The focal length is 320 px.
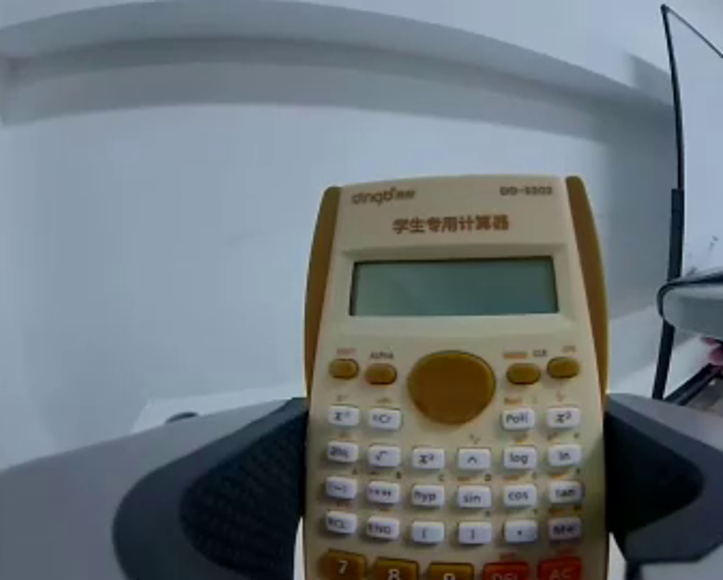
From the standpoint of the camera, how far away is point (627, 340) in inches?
40.64

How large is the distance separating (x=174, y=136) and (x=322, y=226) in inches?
27.25

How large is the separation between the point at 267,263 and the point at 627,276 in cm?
121.9

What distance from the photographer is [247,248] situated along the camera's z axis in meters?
0.698

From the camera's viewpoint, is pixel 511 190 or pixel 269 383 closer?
pixel 511 190

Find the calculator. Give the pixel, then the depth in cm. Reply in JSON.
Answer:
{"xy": [453, 437], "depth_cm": 8.8}

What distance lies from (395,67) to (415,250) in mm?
756

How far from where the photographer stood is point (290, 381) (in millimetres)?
781

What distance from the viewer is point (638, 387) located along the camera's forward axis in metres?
1.127

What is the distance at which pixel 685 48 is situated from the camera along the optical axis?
0.465 m

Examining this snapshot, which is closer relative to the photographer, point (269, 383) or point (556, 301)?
point (556, 301)

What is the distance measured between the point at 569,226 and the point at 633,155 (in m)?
1.300

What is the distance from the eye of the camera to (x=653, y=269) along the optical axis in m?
0.997

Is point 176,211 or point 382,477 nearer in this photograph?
point 382,477

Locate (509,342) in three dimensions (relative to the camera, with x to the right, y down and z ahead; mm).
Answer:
(42, 17, 88)

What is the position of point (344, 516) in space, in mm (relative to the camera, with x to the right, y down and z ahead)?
(-8, 67, 91)

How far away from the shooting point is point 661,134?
2.852 ft

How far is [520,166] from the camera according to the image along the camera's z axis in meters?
0.776
